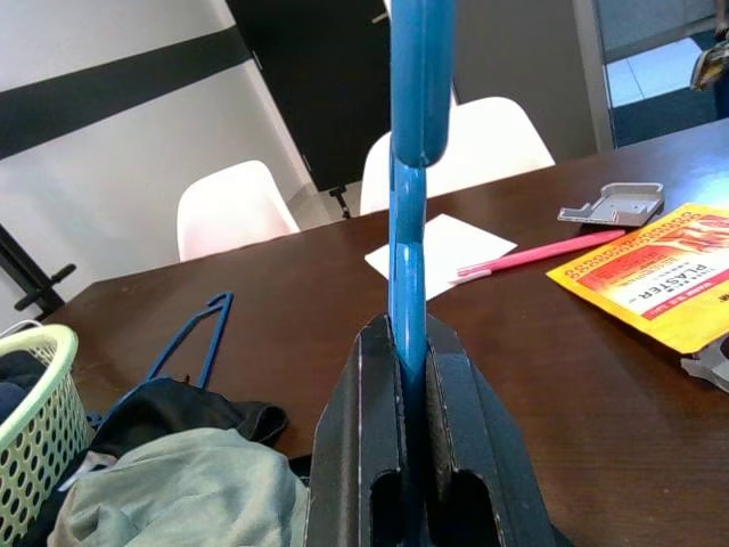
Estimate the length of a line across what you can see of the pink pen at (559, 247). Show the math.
Actual size ≈ 13.3 cm
Endpoints: (458, 276), (624, 230)
Apparent size = sqrt((624 - 458)^2 + (276 - 230)^2) = 172 px
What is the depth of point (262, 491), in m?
0.222
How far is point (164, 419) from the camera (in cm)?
34.9
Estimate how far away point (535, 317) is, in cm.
32.3
